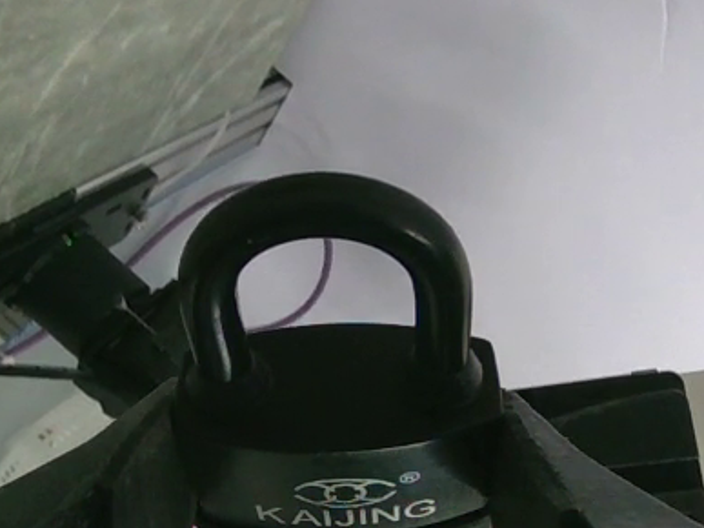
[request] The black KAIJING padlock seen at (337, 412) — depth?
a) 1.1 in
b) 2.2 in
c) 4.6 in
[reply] c) 4.6 in
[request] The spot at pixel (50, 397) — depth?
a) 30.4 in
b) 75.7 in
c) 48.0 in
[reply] a) 30.4 in
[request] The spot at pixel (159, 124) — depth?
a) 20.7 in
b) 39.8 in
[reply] a) 20.7 in
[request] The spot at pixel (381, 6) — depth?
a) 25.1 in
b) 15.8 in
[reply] a) 25.1 in
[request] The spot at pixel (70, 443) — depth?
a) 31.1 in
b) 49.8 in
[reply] a) 31.1 in
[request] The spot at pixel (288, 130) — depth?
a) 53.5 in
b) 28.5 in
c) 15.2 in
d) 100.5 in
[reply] b) 28.5 in
